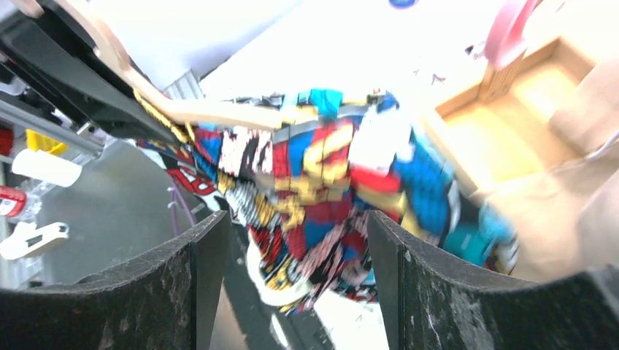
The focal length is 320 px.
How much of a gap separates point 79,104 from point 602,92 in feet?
1.941

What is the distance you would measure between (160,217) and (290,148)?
0.572 metres

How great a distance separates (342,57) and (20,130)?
2.507 meters

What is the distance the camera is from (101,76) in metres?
0.240

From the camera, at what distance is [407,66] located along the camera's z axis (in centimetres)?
57.4

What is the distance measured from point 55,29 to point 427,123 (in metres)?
0.443

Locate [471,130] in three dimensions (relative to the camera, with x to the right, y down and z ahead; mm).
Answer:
(252, -73, 494)

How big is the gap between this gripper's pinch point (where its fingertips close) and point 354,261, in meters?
0.057

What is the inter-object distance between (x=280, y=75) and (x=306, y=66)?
59mm

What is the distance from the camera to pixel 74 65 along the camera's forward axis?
218 mm

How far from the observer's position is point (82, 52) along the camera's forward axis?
232mm

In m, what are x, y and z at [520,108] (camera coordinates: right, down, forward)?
(0.321, -0.105, 0.482)

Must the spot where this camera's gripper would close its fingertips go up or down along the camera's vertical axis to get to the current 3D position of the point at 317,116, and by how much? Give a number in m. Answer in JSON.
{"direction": "up", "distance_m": 0.047}

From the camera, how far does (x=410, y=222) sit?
0.134 meters

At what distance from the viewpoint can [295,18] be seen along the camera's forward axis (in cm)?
70.5

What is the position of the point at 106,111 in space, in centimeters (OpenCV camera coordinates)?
(-15.7, -5.0, 24.0)

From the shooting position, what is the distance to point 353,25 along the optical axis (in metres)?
0.647

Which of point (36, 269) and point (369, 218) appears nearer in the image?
point (369, 218)

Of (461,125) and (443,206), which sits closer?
(443,206)

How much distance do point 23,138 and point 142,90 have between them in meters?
2.593

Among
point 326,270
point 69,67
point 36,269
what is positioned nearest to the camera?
point 326,270

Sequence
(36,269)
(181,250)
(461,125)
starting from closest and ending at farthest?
(181,250), (461,125), (36,269)

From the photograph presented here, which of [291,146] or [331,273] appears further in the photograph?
[331,273]

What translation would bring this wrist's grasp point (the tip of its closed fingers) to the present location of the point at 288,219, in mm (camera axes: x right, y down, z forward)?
(-6, 3, 15)

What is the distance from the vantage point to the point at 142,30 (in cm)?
63.6

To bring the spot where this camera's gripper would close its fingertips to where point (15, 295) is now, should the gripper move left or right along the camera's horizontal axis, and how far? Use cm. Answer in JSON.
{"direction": "left", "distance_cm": 3.5}

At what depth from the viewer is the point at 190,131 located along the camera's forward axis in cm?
23.6
